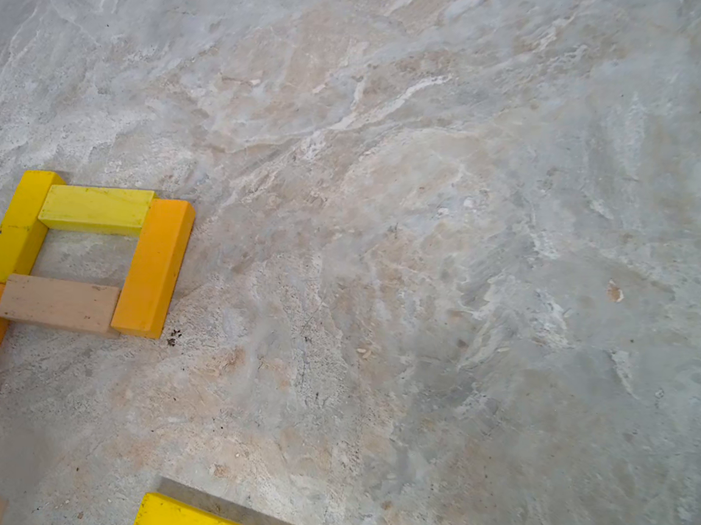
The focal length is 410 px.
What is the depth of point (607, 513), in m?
0.20
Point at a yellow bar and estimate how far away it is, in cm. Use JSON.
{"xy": [106, 211], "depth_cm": 30.5}
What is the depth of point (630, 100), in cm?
27.0
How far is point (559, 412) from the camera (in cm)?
21.6
